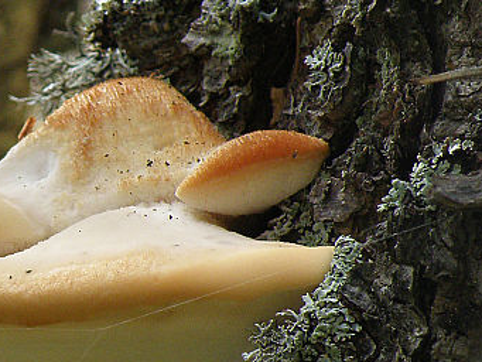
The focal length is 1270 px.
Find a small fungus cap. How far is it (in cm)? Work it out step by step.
Pixel: (253, 171)
Opposite edges: (177, 197), (328, 147)
Size in pixels = sqrt((328 - 177)**2 + (197 - 147)**2) = 159 px
Real size ~ 4.1 cm
Distance from the camera = focal length * real size / size in pixels = 1270 * 4.1 / 159 = 32.7 cm
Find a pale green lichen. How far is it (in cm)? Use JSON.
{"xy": [307, 330], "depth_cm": 30.7}
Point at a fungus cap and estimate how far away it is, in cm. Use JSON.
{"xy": [123, 328], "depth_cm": 29.5}
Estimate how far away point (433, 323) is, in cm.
30.1
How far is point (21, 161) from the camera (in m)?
0.368
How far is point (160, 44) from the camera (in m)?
0.407
